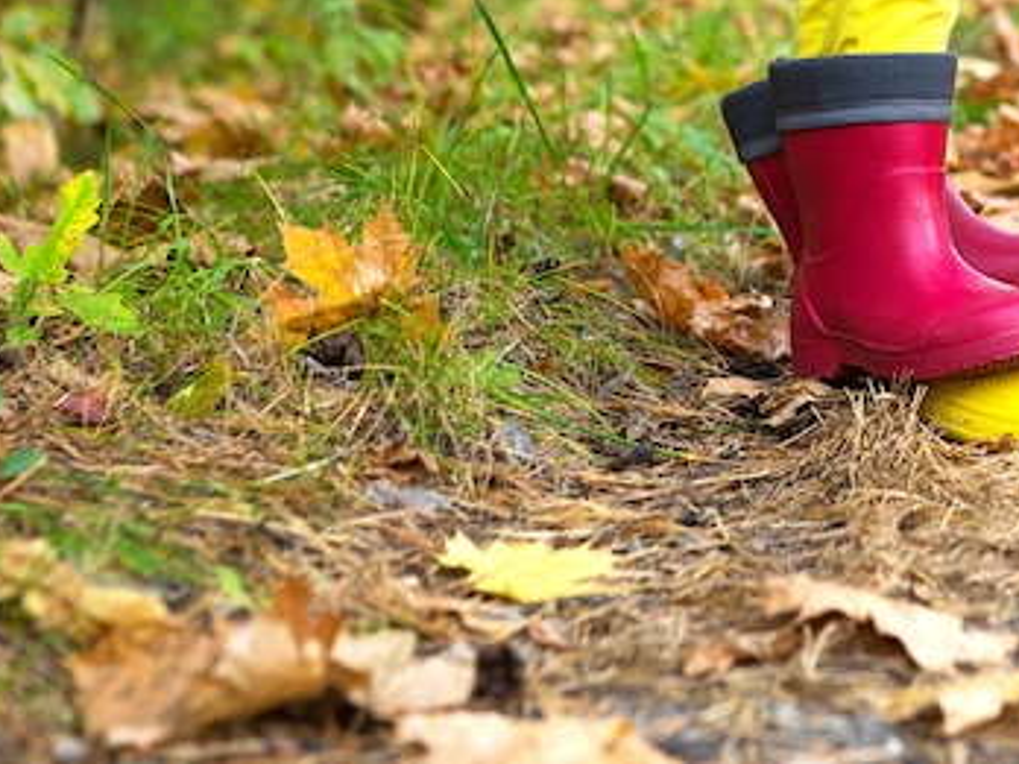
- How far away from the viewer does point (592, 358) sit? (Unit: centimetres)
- 179.6 cm
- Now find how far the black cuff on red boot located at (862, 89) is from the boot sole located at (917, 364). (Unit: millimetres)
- 175 mm
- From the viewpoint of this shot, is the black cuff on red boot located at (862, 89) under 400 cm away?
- yes
